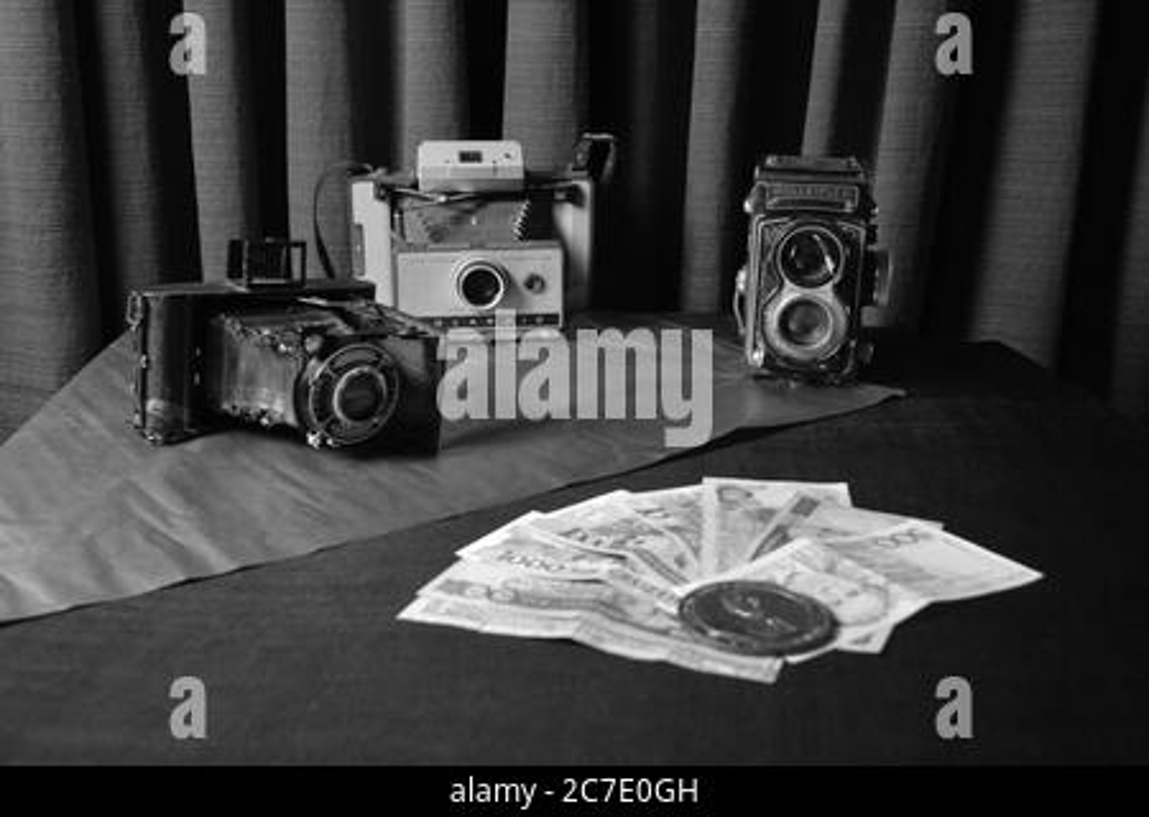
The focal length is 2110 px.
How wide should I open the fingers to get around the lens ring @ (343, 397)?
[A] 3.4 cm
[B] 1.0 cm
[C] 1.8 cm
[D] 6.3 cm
D
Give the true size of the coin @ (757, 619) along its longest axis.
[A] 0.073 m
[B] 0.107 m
A
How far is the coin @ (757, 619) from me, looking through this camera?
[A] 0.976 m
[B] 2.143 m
A
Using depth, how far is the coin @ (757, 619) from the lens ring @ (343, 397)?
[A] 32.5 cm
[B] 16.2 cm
A
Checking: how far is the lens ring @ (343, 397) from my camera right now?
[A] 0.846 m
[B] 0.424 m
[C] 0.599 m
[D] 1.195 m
D
